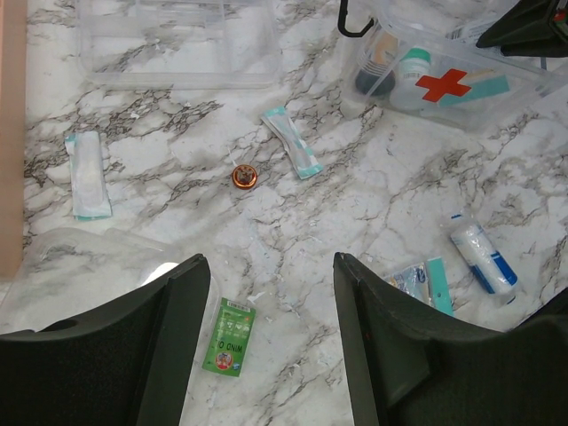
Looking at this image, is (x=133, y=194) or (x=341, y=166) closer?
(x=133, y=194)

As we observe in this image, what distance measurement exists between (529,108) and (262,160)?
38.9cm

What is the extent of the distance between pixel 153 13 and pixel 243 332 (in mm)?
359

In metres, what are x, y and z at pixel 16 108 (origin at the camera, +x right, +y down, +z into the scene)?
(-0.250, -0.101, 0.318)

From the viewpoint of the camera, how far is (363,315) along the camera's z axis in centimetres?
9.6

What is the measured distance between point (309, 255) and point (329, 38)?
274 millimetres

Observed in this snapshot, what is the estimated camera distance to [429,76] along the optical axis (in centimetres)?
36.3

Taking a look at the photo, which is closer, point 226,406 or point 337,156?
point 226,406

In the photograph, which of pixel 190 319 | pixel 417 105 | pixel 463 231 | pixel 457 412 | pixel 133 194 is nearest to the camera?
pixel 457 412

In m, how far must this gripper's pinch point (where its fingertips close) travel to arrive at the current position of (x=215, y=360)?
0.193

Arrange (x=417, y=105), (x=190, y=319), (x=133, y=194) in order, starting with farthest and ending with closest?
(x=417, y=105), (x=133, y=194), (x=190, y=319)

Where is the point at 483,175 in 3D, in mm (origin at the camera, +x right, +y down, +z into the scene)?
(247, -53, 436)

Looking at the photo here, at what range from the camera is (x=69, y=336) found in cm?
6.1

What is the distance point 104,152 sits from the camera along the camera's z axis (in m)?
0.342

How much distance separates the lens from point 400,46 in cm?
32.3

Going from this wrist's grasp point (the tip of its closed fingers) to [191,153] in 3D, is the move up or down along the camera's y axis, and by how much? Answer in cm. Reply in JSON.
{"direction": "up", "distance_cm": 8.6}

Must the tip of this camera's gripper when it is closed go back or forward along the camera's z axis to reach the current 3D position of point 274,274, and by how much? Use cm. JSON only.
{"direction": "forward", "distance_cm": 20.1}

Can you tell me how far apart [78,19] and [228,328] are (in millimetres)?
360

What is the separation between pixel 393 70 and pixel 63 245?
366mm

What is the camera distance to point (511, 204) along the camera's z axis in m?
0.434

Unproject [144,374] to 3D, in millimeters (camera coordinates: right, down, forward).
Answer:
(-34, 37, 81)

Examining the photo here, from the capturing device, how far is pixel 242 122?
1.251 feet

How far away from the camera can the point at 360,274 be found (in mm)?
115

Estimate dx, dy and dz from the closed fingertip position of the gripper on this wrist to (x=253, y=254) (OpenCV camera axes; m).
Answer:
(-0.027, 0.018, 0.201)

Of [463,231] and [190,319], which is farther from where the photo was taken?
[463,231]

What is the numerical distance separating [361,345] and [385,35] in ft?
1.007

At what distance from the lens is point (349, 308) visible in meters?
0.116
